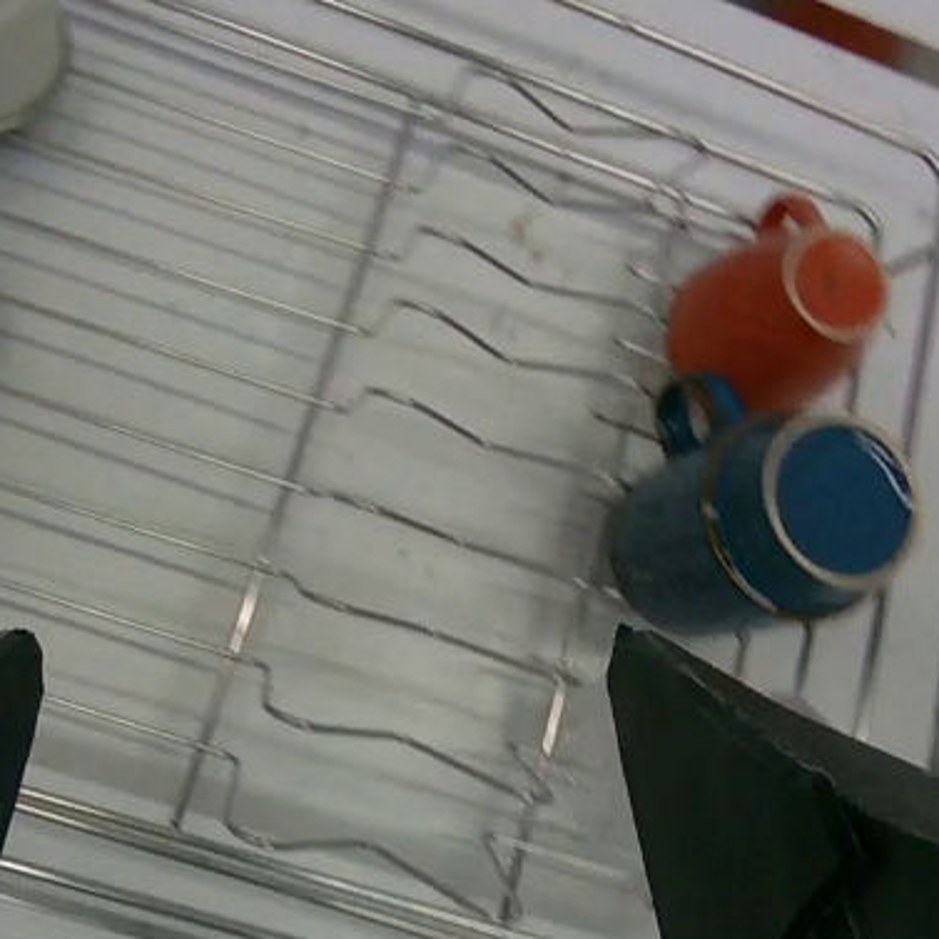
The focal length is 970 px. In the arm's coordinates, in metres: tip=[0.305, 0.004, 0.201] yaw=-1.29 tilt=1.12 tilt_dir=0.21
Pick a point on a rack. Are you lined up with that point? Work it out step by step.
Rack: at (285, 437)
Where the gripper would land, going straight down: (253, 765)
Offset right in the picture ≈ 0.007 m
Offset up in the picture ≈ 0.116 m
Picture right, in the arm's axes = (cos(yaw), sin(yaw)) = (cos(-1.29), sin(-1.29)) = (0.277, -0.961)
Picture up, in the arm's axes = (-sin(yaw), cos(yaw)) = (0.961, 0.277)
Move = offset right × picture right + offset up × picture up = 0.007 × (0.277, -0.961) + 0.116 × (0.961, 0.277) = (0.113, 0.025) m
New position = tip + move = (0.305, 0.004) + (0.113, 0.025) = (0.418, 0.029) m
Distance to move = √(0.113² + 0.025²) = 0.116 m
Lined up (within 0.02 m)? 0.116 ≥ 0.02, so no
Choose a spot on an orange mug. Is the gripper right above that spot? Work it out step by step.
Orange mug: at (783, 312)
Where the gripper would land, going straight down: (253, 765)
Offset right in the picture ≈ 0.157 m
Offset up in the picture ≈ 0.137 m
Picture right, in the arm's axes = (cos(yaw), sin(yaw)) = (cos(-1.29), sin(-1.29)) = (0.277, -0.961)
Picture up, in the arm's axes = (-sin(yaw), cos(yaw)) = (0.961, 0.277)
Move = offset right × picture right + offset up × picture up = 0.157 × (0.277, -0.961) + 0.137 × (0.961, 0.277) = (0.175, -0.113) m
New position = tip + move = (0.305, 0.004) + (0.175, -0.113) = (0.480, -0.109) m
Distance to move = √(0.175² + (-0.113)²) = 0.208 m
Lined up (within 0.02 m)? 0.208 ≥ 0.02, so no
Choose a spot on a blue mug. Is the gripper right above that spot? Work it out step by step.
Blue mug: at (788, 519)
Where the gripper would land, going straight down: (253, 765)
Offset right in the picture ≈ 0.134 m
Offset up in the picture ≈ 0.059 m
Picture right, in the arm's axes = (cos(yaw), sin(yaw)) = (cos(-1.29), sin(-1.29)) = (0.277, -0.961)
Picture up, in the arm's axes = (-sin(yaw), cos(yaw)) = (0.961, 0.277)
Move = offset right × picture right + offset up × picture up = 0.134 × (0.277, -0.961) + 0.059 × (0.961, 0.277) = (0.094, -0.112) m
New position = tip + move = (0.305, 0.004) + (0.094, -0.112) = (0.399, -0.108) m
Distance to move = √(0.094² + (-0.112)²) = 0.146 m
Lined up (within 0.02 m)? 0.146 ≥ 0.02, so no
